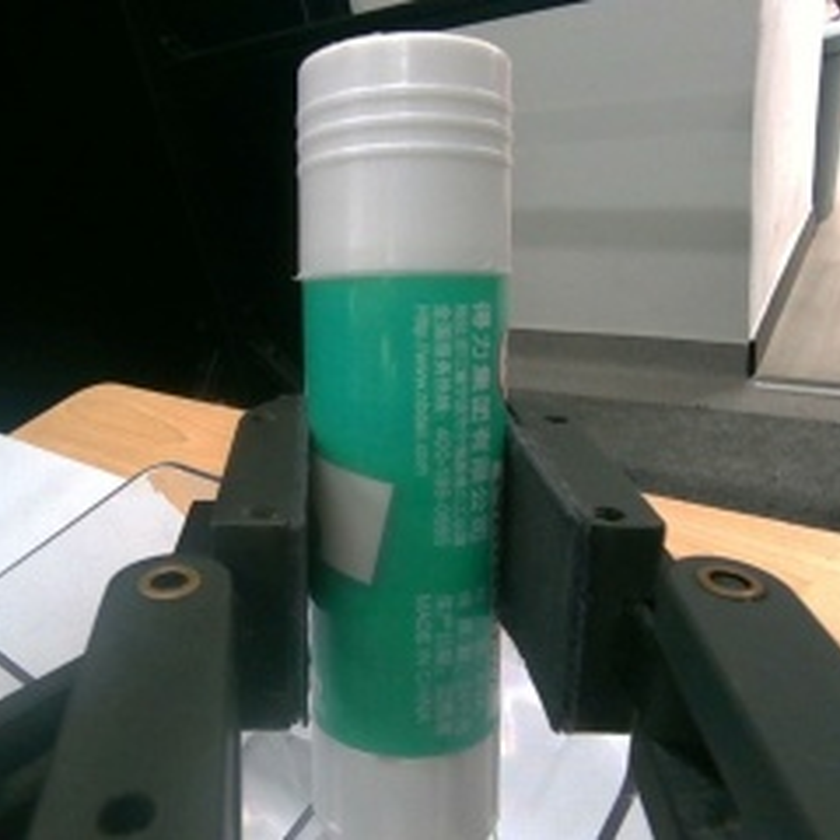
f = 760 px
How wide is the green label where the fingers would close on it (centimetres)? Roughly is fine.
~2 centimeters
Could you estimate how far the glue stick is from the camera (centimetres)? Roughly is fine.
~9 centimeters
If I'm looking through this camera, how far away is the green label (centimetres)? Roughly is fine.
~9 centimeters
how long is the green label
In centimetres, please. Roughly is fine.
~6 centimeters
